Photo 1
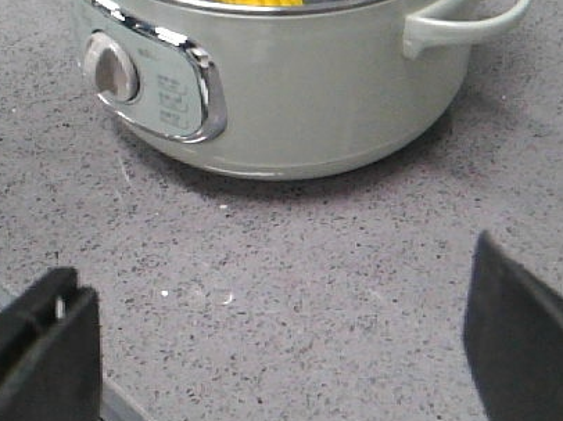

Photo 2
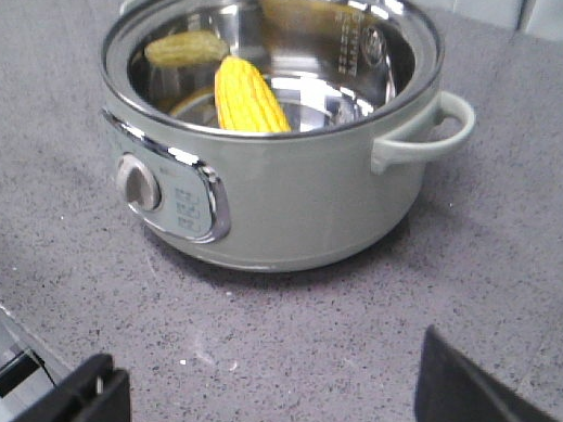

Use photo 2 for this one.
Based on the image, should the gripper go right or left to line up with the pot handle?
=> right
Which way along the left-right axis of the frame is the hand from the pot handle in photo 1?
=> left
